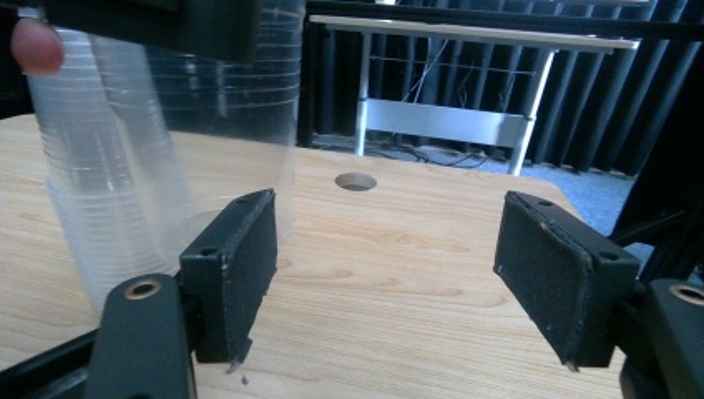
(1) Work out how far pixel (52, 117) is from the camera's viewpoint. [cm] Digits only.
Solution: 17.4
(2) How far into the scene is pixel (299, 263), counting from the camera? [cm] Digits only.
Solution: 29.0
(3) What is the true 3D distance from pixel (402, 60) to pixel (299, 263)? [cm] Digits only.
Solution: 187.9
(4) What's the range from the camera to pixel (32, 215)? [cm] Digits only.
Solution: 32.5
(5) Of the two, pixel (645, 270) and pixel (402, 60), which is closest to the camera?
Solution: pixel (645, 270)
